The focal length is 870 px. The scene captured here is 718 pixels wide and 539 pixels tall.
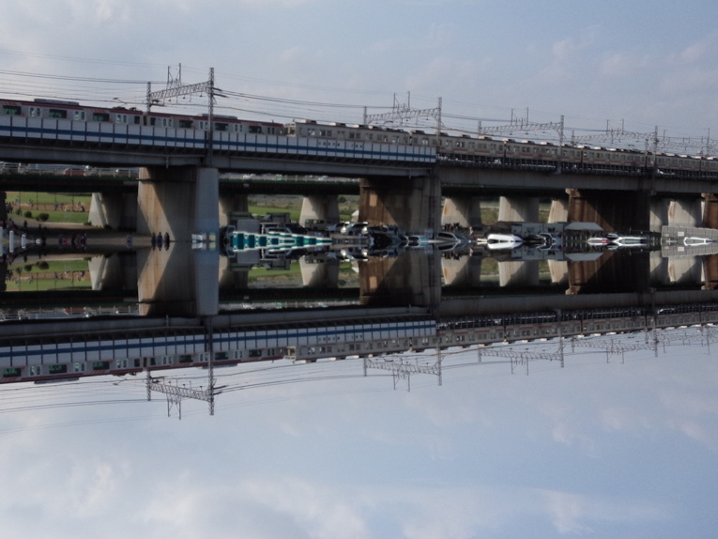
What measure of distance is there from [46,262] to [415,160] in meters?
39.8

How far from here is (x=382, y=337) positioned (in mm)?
25503

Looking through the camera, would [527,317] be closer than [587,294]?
Yes

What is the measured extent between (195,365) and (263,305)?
12640mm

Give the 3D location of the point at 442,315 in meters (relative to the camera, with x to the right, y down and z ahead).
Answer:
(2.88, 1.57, 30.31)

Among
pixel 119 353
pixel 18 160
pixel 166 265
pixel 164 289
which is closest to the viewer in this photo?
pixel 119 353

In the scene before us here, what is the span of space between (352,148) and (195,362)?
5639cm

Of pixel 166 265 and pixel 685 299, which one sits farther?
pixel 166 265

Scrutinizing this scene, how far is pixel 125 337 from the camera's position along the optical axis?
2208 cm

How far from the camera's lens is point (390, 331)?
2570 cm

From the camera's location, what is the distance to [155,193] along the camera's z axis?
68918mm

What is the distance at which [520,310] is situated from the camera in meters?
33.4

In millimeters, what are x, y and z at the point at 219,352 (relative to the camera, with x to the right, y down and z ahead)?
(-3479, 2067, 21556)

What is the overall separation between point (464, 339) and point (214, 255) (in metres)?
32.9

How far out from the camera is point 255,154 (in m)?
68.4

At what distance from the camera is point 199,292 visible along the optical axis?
107 ft

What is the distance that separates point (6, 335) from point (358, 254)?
41952 mm

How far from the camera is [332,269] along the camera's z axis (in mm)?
49420

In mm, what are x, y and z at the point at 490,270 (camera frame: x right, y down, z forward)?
(8184, 78, 54762)

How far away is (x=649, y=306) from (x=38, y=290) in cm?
2375

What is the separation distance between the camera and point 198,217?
64139 mm

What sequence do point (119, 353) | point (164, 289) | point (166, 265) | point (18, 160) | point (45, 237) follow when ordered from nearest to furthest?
point (119, 353), point (164, 289), point (166, 265), point (18, 160), point (45, 237)

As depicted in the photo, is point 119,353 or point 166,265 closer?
point 119,353
